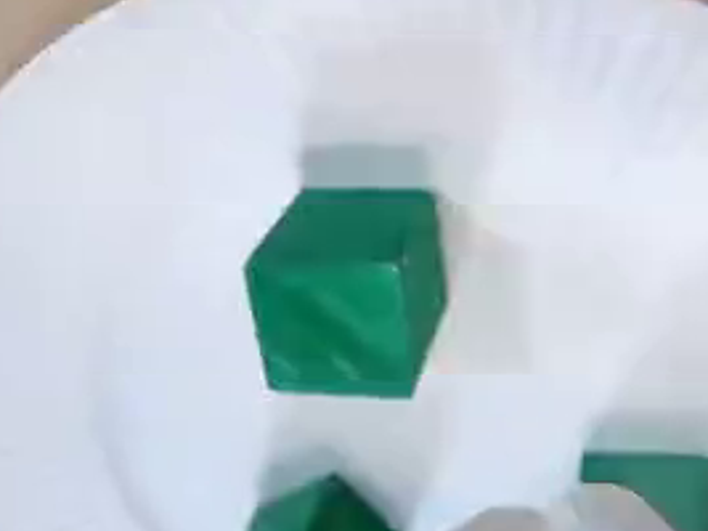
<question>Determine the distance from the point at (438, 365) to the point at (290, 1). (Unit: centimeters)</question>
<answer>6.4</answer>
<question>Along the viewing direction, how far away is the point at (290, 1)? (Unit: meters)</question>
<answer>0.122</answer>
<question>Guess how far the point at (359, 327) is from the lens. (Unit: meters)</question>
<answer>0.125</answer>
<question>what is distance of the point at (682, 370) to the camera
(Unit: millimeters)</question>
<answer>143</answer>
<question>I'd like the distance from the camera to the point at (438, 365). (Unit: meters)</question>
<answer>0.152</answer>
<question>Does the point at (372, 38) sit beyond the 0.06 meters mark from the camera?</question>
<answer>Yes</answer>
